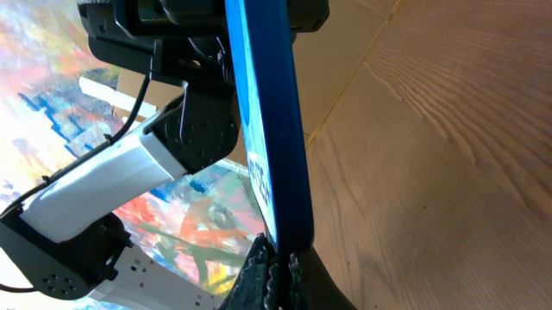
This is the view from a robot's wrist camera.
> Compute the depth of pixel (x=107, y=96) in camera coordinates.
33.6in
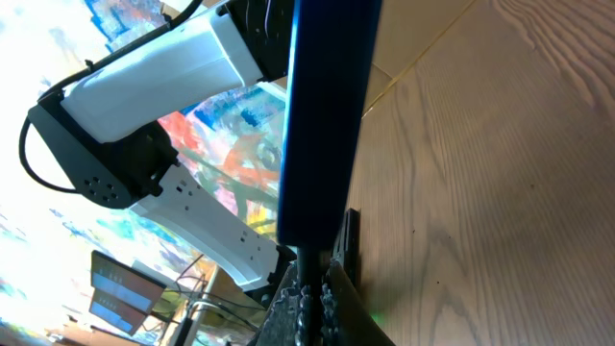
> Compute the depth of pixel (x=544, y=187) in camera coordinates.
12.7in
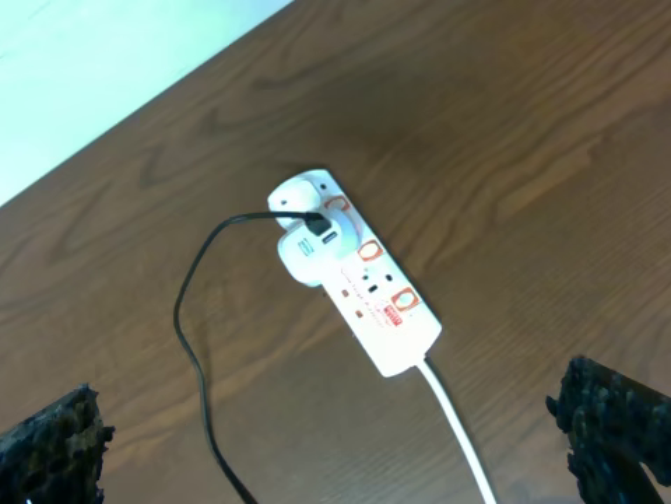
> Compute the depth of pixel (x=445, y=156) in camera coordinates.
17.7in
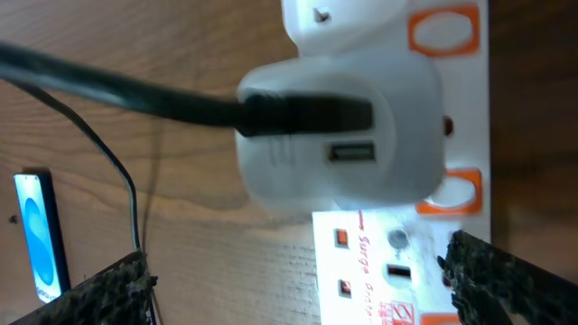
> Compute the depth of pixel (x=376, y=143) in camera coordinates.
3.0in
